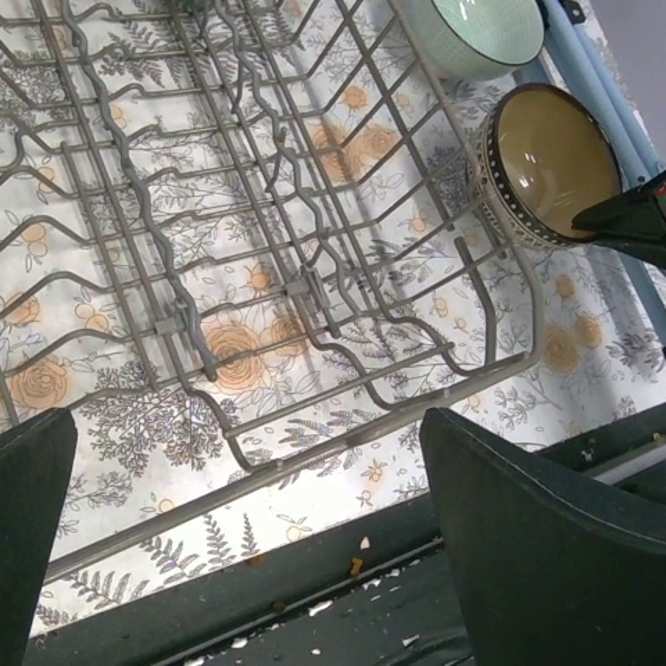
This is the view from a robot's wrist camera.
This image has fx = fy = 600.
Along the approach direction, how far is the patterned bowl at (479,35) past the fingertips (cm)?
39.1 cm.

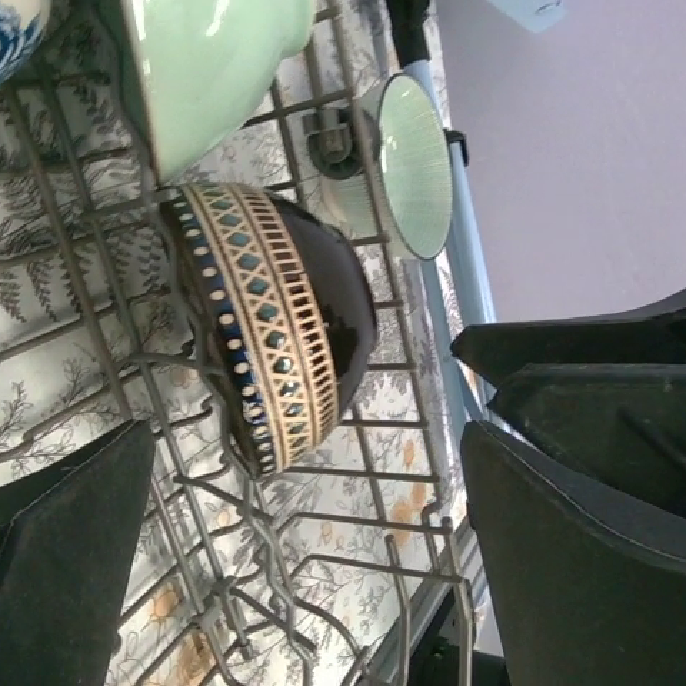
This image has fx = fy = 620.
Along the approach direction, how far is the patterned bowl at (272,267) past the fingertips (cm)?
5.6 cm.

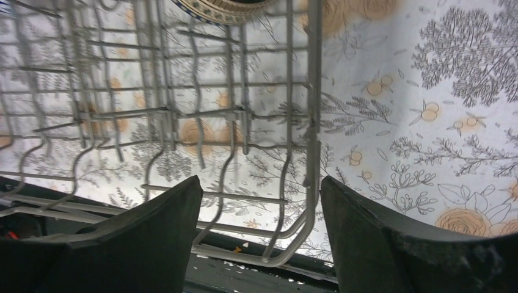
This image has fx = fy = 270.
Along the approach direction, how far is the patterned bowl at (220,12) past the fingertips (cm)?
10.2 cm.

